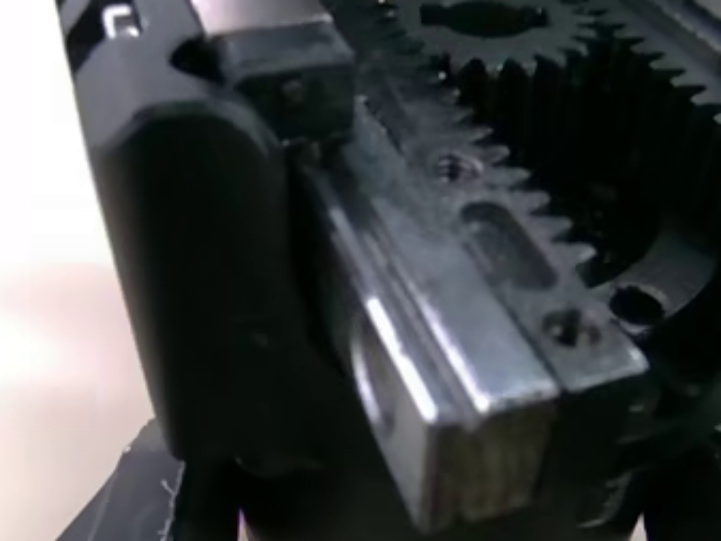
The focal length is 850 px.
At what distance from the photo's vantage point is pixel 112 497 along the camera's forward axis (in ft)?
0.223

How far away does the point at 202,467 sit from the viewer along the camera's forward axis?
73mm

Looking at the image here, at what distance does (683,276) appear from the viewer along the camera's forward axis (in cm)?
6.2

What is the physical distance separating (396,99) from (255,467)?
1.16 inches

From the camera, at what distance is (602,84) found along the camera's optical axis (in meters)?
0.068

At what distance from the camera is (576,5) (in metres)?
0.070

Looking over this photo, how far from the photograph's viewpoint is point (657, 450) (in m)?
0.065

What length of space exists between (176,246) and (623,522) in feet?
0.166

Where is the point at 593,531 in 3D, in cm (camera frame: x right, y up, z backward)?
(2.1, -2.3, -7.4)

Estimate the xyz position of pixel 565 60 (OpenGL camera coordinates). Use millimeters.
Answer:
(15, 15, -65)

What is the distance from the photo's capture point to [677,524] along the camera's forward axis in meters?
0.076

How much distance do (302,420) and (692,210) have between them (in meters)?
0.033

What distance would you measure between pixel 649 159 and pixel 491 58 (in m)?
0.014

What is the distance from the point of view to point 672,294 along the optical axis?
6.1 centimetres

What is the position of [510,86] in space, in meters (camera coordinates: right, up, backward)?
(0.011, 0.014, -0.066)

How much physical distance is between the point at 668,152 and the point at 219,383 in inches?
1.45

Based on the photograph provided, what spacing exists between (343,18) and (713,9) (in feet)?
0.094

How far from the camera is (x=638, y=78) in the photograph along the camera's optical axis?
65 mm
